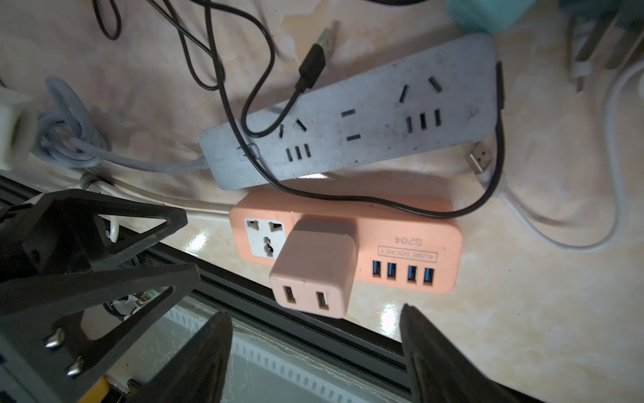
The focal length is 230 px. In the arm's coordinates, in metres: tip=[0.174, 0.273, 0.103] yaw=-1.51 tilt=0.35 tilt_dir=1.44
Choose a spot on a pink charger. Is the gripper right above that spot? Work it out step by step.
Pink charger: at (316, 269)
Going straight down, the gripper lands at: (328, 294)
Offset right in the image ≈ -0.009 m
Offset up in the image ≈ 0.008 m
Image right, in the arm's axes = (cos(yaw), sin(yaw)) = (cos(-1.51), sin(-1.51)) = (0.061, -0.998)
Image up, in the arm's axes = (-sin(yaw), cos(yaw)) = (0.998, 0.061)
Move = offset right × image right + offset up × image up = -0.009 × (0.061, -0.998) + 0.008 × (0.998, 0.061) = (0.007, 0.009) m
Goal = tip + move = (0.174, 0.273) + (0.007, 0.009) = (0.181, 0.282) m
Length of the move = √(0.007² + 0.009²) = 0.011 m
Lined up (within 0.02 m)? 0.011 < 0.02, so yes
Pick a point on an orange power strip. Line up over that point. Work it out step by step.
Orange power strip: at (418, 240)
Going straight down, the gripper lands at: (328, 294)
Offset right in the image ≈ 0.042 m
Offset up in the image ≈ 0.007 m
Image right, in the arm's axes = (cos(yaw), sin(yaw)) = (cos(-1.51), sin(-1.51)) = (0.061, -0.998)
Image up, in the arm's axes = (-sin(yaw), cos(yaw)) = (0.998, 0.061)
Move = offset right × image right + offset up × image up = 0.042 × (0.061, -0.998) + 0.007 × (0.998, 0.061) = (0.010, -0.041) m
Goal = tip + move = (0.174, 0.273) + (0.010, -0.041) = (0.184, 0.232) m
Length of the move = √(0.010² + (-0.041)²) = 0.042 m
Lined up to begin with (within 0.02 m)? 0.042 ≥ 0.02, so no
